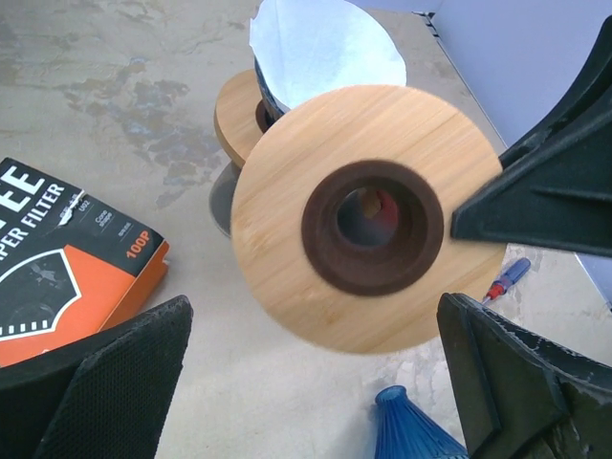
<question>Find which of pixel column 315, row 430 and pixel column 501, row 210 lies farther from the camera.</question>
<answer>pixel column 315, row 430</answer>
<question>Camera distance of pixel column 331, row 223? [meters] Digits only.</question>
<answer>0.181</answer>
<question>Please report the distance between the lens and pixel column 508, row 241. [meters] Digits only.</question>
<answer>0.165</answer>
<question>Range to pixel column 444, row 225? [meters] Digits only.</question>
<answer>0.170</answer>
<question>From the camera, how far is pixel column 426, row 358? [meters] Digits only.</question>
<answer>0.435</answer>
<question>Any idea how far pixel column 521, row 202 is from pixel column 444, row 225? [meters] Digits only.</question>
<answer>0.032</answer>
